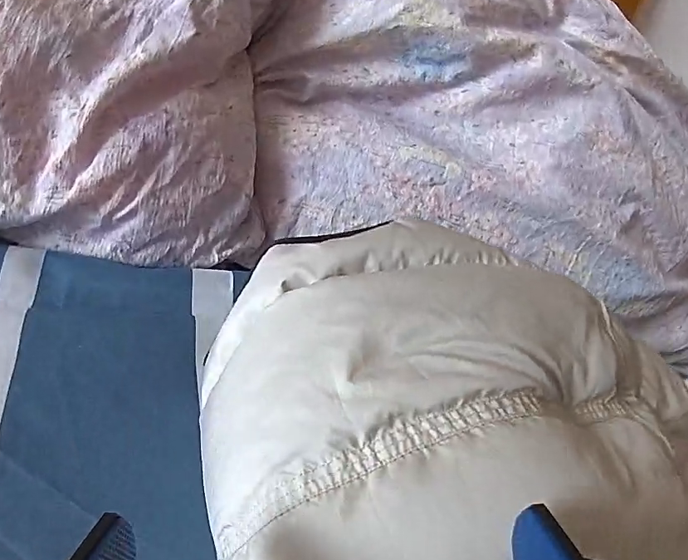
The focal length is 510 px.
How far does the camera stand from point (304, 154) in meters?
0.36

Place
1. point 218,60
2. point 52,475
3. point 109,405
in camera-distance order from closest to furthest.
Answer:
point 52,475, point 109,405, point 218,60

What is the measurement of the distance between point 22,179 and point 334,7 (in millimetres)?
248

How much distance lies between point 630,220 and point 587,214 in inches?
2.31

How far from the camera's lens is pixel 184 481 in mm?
211

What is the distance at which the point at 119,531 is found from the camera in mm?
95

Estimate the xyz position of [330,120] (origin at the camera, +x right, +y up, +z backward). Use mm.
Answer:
(-9, 119, -366)

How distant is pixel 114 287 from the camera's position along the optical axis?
11.96 inches

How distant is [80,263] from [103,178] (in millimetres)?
62

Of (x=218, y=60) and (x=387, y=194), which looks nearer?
(x=218, y=60)

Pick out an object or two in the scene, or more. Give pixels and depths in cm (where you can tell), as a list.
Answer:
- crumpled lilac duvet [163, 85]: 29.8 cm
- folded white puffer jacket [436, 467]

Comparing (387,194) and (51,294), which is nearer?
(51,294)

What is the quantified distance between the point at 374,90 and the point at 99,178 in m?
0.21

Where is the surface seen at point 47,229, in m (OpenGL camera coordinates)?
(-0.196, 0.041, -0.301)

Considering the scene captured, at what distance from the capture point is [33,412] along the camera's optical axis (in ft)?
0.69

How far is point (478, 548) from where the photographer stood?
121 millimetres

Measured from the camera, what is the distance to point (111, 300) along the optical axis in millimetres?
296

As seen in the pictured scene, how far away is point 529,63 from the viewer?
0.36 metres
